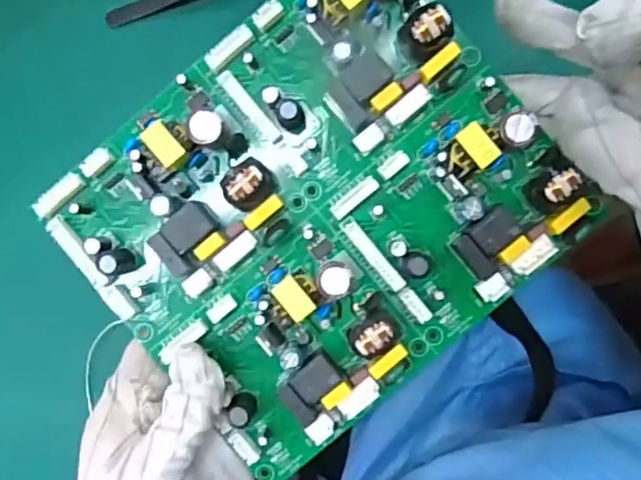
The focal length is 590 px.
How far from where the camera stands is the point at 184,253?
9.81 inches

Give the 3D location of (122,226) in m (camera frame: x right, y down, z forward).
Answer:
(-0.088, -0.006, 0.264)

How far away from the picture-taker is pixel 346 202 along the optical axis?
25.4 cm

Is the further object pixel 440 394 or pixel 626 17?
pixel 440 394

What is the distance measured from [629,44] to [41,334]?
41.7 centimetres

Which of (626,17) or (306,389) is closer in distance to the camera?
(626,17)

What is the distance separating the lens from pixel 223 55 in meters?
0.254

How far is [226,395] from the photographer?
0.249 meters

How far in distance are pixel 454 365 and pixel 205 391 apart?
247 mm

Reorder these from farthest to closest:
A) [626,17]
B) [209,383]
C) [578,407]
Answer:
[578,407] → [209,383] → [626,17]

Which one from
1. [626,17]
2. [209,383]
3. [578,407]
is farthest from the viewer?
[578,407]

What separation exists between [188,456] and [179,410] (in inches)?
0.73

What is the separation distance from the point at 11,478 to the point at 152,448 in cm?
25.5

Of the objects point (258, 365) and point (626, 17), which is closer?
point (626, 17)

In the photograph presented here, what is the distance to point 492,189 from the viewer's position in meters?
0.255

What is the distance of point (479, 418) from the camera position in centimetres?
40.5

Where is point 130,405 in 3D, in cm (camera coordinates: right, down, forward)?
(-8.0, 7.0, 24.7)

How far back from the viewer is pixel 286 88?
0.258 metres

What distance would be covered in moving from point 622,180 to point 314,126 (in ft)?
0.411

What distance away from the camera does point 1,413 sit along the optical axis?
0.416m

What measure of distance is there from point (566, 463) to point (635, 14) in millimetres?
183

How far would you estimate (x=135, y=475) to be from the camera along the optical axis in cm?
22.4

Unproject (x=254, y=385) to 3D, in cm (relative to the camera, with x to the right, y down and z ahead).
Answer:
(-2.9, 6.5, 26.2)
